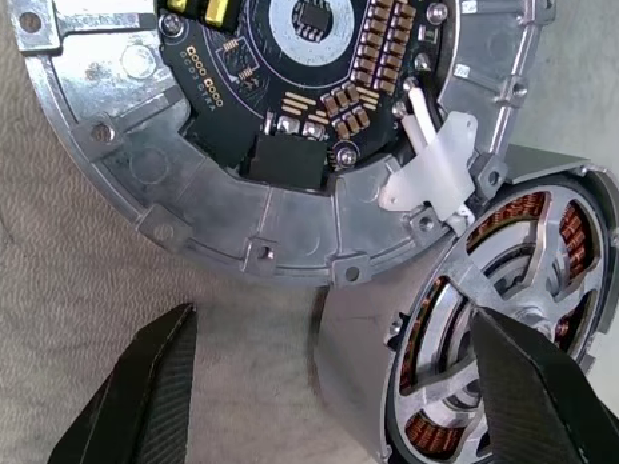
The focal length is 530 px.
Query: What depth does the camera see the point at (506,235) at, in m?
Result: 0.127 m
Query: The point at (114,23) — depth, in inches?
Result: 3.0 in
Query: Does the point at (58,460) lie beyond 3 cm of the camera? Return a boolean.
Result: true
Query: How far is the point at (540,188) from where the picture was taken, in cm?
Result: 12.6 cm
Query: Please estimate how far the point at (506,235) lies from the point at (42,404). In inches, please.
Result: 4.3 in
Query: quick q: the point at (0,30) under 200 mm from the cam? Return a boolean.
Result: true
